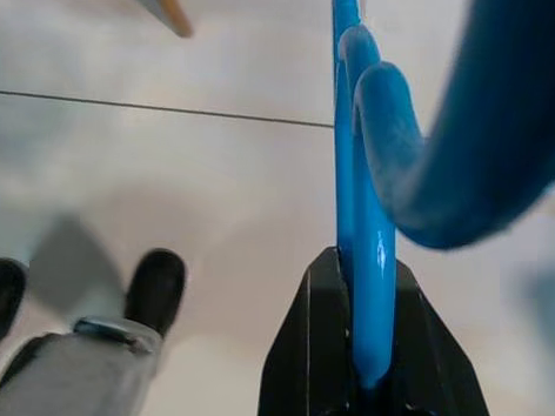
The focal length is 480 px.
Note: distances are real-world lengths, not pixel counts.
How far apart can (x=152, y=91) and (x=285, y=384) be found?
0.654m

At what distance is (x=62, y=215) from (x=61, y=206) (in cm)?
1.3

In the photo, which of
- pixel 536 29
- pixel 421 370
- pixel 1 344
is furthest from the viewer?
pixel 1 344

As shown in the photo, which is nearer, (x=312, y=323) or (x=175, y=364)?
(x=312, y=323)

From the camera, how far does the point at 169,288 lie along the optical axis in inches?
25.16

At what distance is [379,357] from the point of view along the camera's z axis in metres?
0.068

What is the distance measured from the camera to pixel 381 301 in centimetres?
6.8

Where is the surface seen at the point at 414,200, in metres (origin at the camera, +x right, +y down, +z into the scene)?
(0.016, -0.001, 0.054)

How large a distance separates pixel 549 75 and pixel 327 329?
0.155ft

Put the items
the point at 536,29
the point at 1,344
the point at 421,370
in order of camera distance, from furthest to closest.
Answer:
the point at 1,344, the point at 421,370, the point at 536,29

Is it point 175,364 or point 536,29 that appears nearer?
point 536,29

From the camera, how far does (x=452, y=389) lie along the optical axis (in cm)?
6.4

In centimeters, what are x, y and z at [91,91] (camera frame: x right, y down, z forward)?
(-25.3, -16.0, 65.9)

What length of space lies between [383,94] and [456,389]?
0.043 m

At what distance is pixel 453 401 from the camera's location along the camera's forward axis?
63 millimetres

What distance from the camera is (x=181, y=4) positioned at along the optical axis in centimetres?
66.7

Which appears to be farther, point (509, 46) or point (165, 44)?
point (165, 44)

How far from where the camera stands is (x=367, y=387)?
6.8cm

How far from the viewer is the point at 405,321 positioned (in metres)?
0.075

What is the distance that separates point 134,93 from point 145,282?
0.259 meters

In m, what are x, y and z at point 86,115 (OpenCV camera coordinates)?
(-0.259, -0.126, 0.659)

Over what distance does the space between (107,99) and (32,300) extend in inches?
11.30

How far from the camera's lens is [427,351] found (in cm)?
6.9
